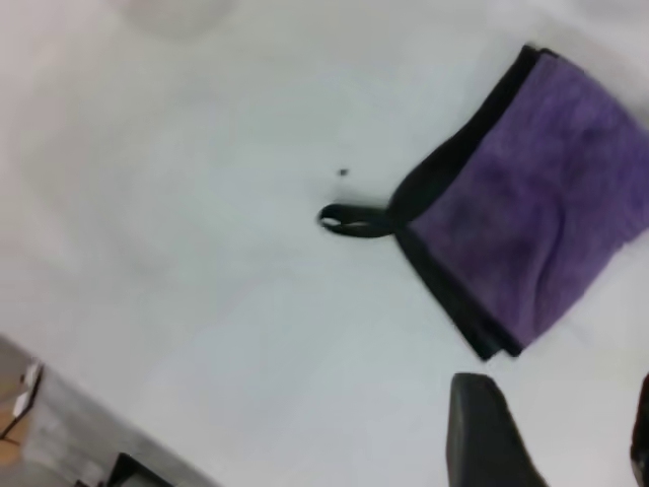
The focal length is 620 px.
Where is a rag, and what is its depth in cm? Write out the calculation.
Location: (536, 222)
Endpoints: (424, 281), (607, 93)
Apparent span = sqrt((607 - 424)^2 + (281 - 93)^2) = 262 px
Physical span: about 11.9 cm
Depth = focal length * physical span / apparent span = 620 * 11.9 / 262 = 28.2 cm
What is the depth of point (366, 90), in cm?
31.1
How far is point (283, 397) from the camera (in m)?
0.39
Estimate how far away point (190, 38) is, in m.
0.33
